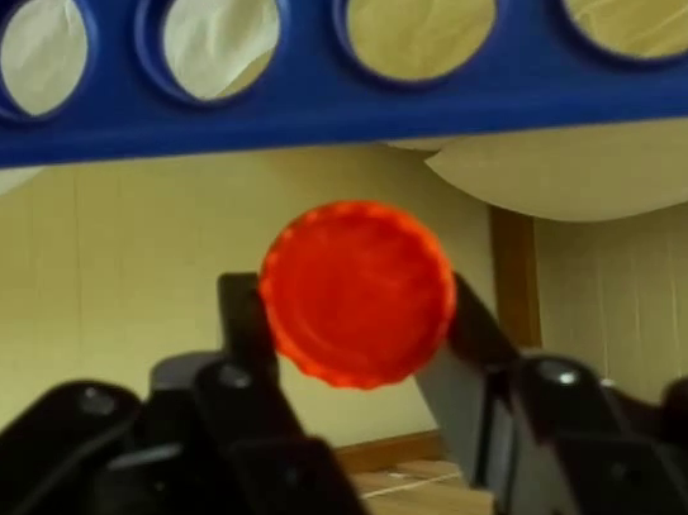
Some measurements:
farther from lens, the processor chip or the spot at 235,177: no processor chip in this image
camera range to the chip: 6.0 inches
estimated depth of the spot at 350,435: 72.0 inches
